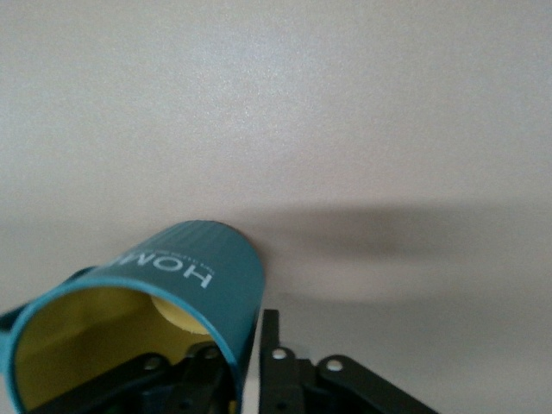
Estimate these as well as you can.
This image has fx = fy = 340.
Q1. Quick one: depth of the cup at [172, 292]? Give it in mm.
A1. Its depth is about 111 mm.

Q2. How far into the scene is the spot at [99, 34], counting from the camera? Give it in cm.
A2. 18.1 cm, roughly.

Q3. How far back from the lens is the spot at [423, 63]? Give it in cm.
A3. It's about 16.6 cm away.

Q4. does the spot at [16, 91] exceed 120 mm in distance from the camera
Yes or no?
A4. Yes

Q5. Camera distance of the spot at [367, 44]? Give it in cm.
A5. Around 16.7 cm.

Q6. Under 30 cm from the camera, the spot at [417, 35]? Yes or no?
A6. Yes

